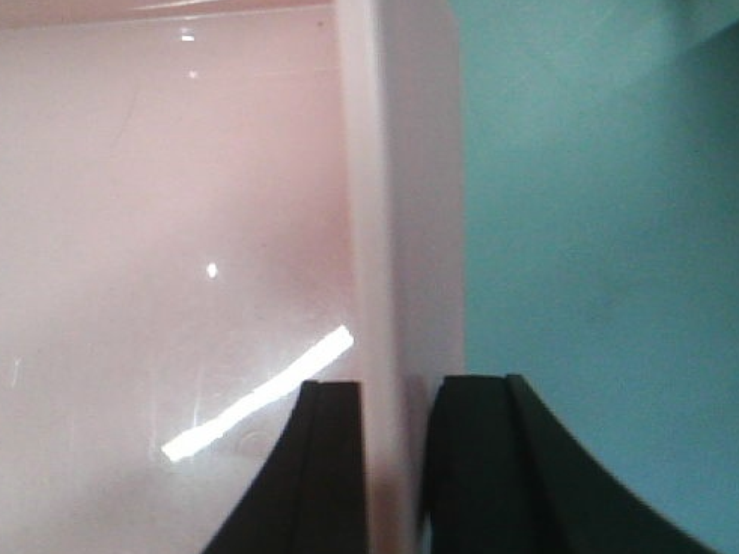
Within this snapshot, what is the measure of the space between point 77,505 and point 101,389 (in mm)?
33

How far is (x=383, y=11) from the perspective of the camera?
10.1 cm

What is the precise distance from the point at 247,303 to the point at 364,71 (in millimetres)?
118

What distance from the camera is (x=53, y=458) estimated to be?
220 mm

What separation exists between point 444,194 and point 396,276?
0.239 ft

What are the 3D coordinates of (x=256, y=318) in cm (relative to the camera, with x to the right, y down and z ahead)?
(-3.1, 1.1, 20.5)

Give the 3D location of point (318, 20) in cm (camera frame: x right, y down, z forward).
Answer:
(-1.4, -6.9, 19.8)

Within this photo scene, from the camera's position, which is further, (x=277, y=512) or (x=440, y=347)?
(x=440, y=347)

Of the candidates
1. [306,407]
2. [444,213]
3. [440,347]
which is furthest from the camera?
[444,213]

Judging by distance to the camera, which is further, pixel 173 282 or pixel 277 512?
pixel 173 282

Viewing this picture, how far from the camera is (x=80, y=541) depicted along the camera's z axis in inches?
8.60

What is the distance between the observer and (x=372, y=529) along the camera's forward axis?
0.269 ft

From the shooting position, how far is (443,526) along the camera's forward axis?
0.276ft

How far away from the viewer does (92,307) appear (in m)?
0.216

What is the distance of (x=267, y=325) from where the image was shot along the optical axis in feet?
0.670

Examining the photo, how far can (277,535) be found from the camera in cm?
8.1

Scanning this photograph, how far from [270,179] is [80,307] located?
0.066 m

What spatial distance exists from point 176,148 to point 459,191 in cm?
8.0

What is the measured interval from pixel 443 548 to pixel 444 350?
5.4 centimetres

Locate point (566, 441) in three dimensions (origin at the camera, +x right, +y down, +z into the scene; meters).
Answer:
(0.025, 0.021, 0.094)

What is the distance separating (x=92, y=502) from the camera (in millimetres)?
217

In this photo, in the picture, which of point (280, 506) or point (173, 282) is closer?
point (280, 506)

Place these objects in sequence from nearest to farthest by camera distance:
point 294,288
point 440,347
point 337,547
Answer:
point 337,547, point 440,347, point 294,288
